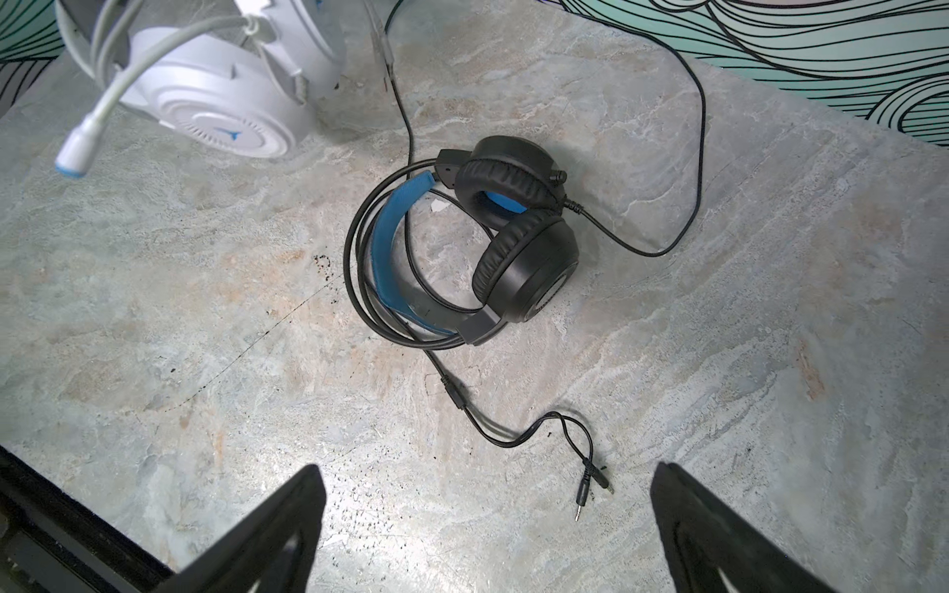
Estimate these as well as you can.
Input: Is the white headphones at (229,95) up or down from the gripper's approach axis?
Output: Up.
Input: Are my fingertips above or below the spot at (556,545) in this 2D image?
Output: Above.
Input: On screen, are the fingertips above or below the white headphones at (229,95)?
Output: Below.
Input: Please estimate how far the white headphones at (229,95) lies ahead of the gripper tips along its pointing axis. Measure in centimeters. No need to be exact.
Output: About 19 cm.
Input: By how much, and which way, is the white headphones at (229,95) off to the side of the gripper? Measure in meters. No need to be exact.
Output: Left: 0.17 m.
